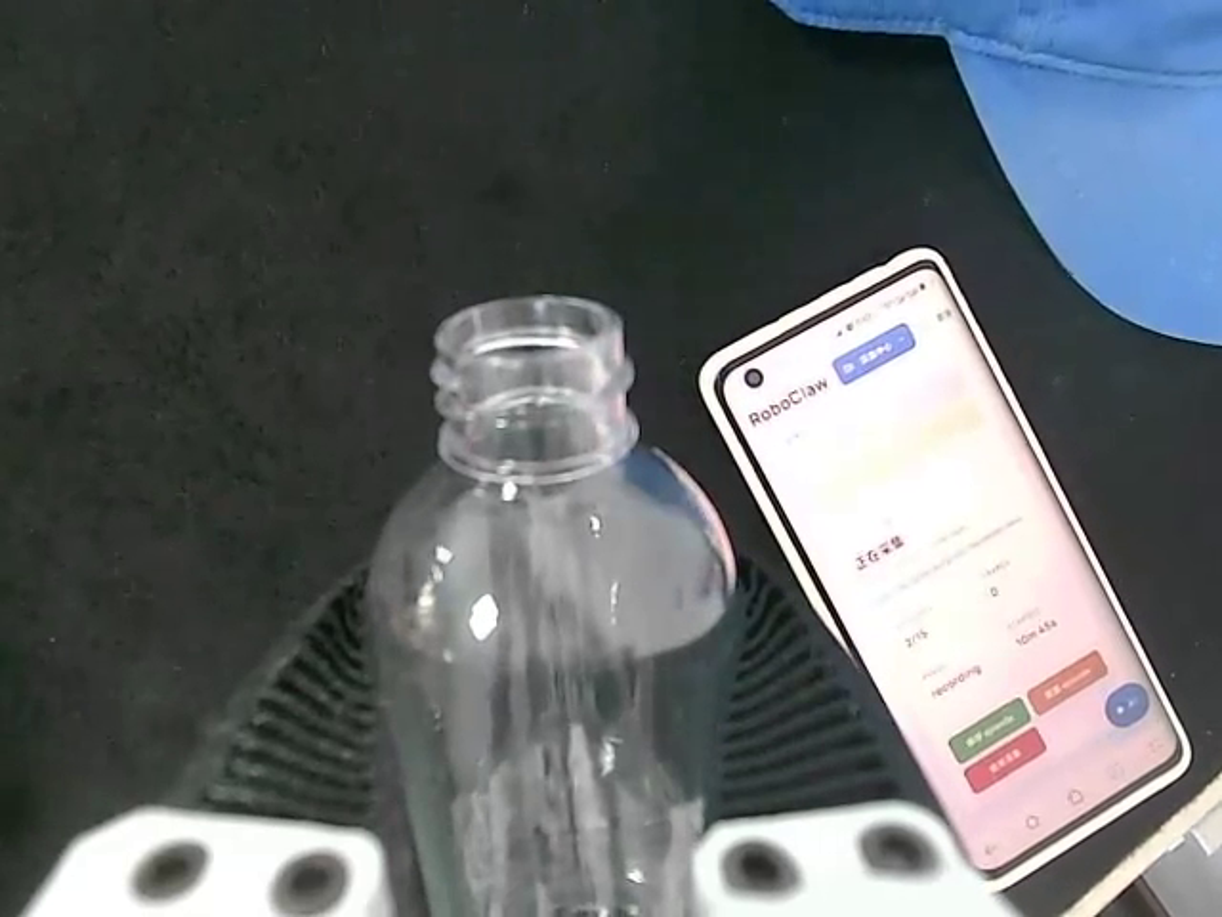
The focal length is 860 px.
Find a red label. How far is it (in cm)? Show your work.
Position in the image: (1024, 746)
Edge pixels: (970, 782), (1041, 737)
Span in the image = √((1041 − 970)² + (782 − 737)²) = 84 px
Physical span ≈ 2.4 cm
Distance = focal length × physical span / span in the image = 860 × 2.4 / 84 = 24.6 cm
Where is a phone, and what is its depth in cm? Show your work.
Position in the image: (871, 421)
Edge pixels: (810, 305), (1088, 834)
Span in the image = √((1088 − 810)² + (834 − 305)²) = 598 px
Physical span ≈ 16.9 cm
Distance = focal length × physical span / span in the image = 860 × 16.9 / 598 = 24.3 cm
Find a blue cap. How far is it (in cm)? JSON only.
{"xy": [1096, 94], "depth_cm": 24.3}
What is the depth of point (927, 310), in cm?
24.5
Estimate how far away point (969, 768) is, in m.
0.240
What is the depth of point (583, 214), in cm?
23.3
